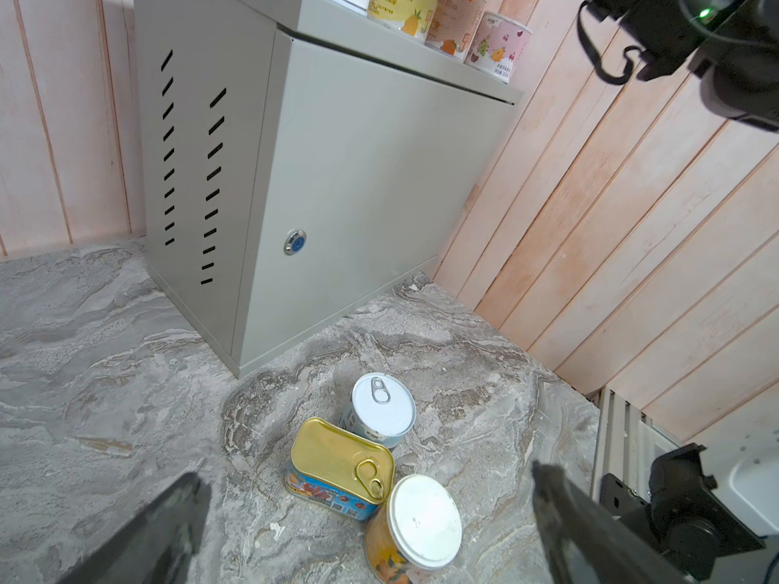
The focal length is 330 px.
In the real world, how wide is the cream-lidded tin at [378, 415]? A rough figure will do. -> ~7 cm
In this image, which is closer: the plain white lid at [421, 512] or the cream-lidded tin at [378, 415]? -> The plain white lid
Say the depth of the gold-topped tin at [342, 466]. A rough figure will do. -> ~32 cm
